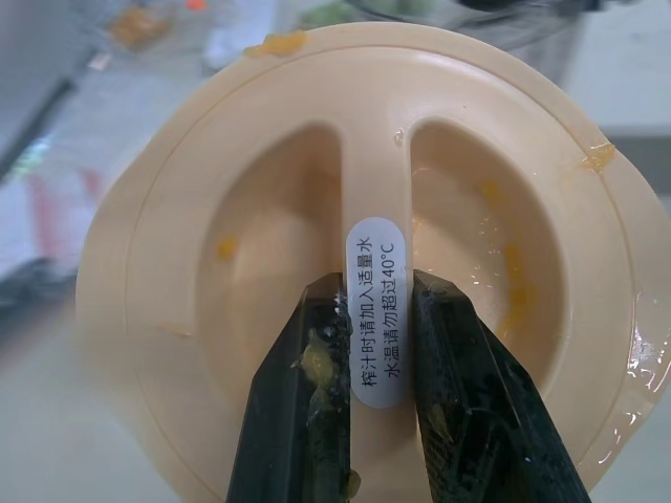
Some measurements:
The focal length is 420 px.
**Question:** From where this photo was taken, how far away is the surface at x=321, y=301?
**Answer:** 8.0 cm

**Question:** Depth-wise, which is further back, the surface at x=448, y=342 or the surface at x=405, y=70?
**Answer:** the surface at x=405, y=70

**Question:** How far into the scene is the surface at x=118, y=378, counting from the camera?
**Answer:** 9.3 cm

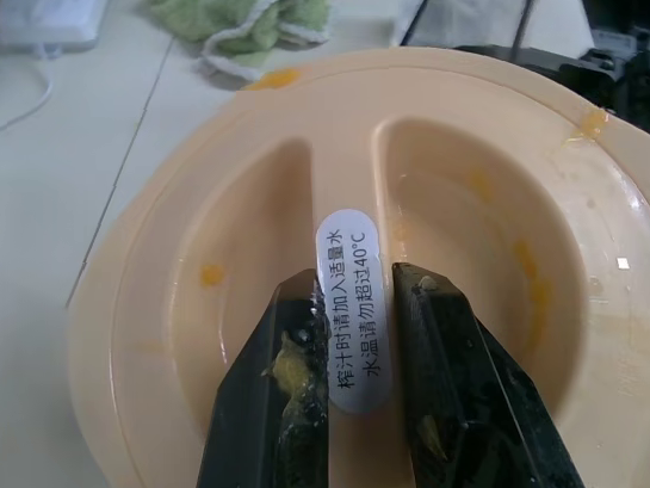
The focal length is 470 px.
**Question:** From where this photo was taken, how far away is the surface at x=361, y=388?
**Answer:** 8.5 cm

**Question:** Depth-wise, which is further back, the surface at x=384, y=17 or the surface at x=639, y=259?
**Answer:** the surface at x=384, y=17

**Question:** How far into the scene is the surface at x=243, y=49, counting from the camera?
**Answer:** 38.9 cm

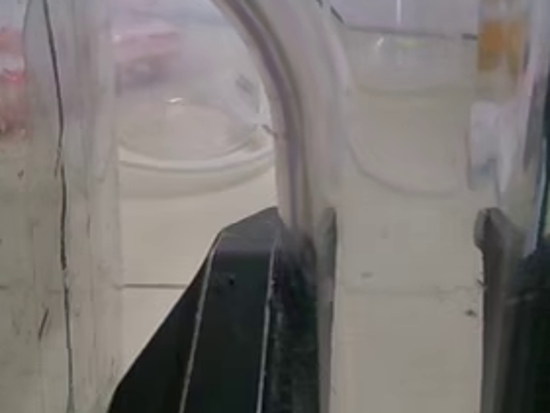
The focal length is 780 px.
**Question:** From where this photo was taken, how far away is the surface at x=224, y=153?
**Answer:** 41.5 cm

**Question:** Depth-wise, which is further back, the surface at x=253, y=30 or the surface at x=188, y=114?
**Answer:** the surface at x=188, y=114

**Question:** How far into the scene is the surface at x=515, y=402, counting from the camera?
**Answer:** 7.7 cm

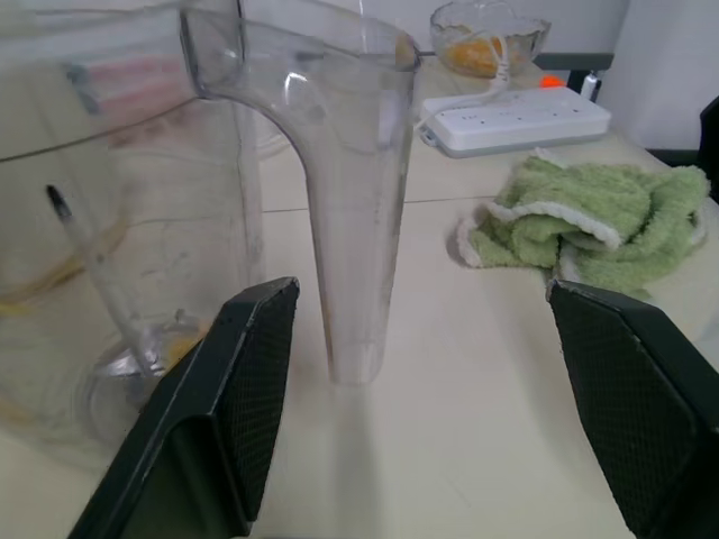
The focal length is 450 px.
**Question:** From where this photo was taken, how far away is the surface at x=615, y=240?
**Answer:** 25.8 cm

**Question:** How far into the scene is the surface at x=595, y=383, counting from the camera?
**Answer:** 7.9 cm

